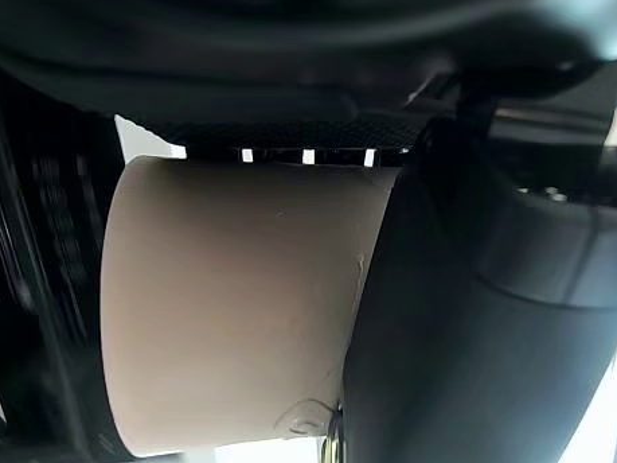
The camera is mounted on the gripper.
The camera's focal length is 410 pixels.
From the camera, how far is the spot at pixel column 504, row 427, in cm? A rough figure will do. approximately 7cm
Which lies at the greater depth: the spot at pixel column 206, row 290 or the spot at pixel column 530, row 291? the spot at pixel column 206, row 290
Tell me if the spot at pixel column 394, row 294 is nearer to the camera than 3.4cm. nope
